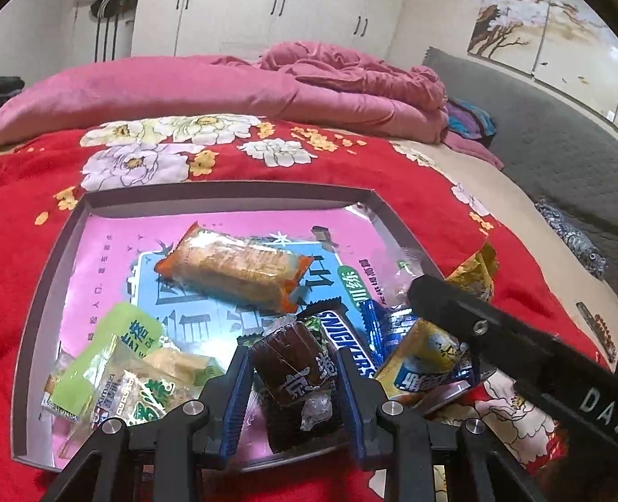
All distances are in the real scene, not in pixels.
Euclidean the point at (174, 70)–the point at (363, 377) - 657 mm
Euclidean the point at (131, 227)–the point at (304, 473) - 231 mm
Euclidean the point at (80, 407)–the point at (491, 118) - 1833 mm
more remote of the point at (80, 407) and the point at (491, 118) - the point at (491, 118)
the point at (174, 70) distance to camera - 465 mm
the point at (363, 377) distance from lens - 92 mm
estimated depth of the point at (131, 227) - 211 mm
